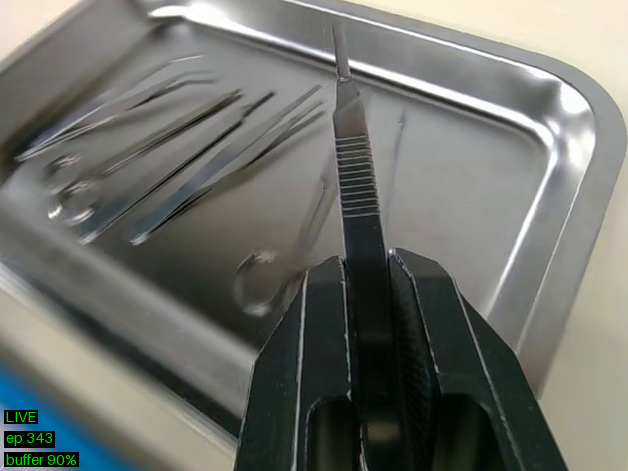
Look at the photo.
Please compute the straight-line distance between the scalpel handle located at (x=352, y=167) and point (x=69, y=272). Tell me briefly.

Best guess: 148 mm.

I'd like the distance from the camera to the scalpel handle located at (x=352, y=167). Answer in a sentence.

That's 104 mm.

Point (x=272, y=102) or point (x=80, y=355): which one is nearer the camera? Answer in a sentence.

The closer one is point (x=80, y=355).

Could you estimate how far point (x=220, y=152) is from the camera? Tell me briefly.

About 223 mm from the camera.

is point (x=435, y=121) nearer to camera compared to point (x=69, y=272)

No

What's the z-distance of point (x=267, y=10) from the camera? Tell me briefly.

Looks like 265 mm.

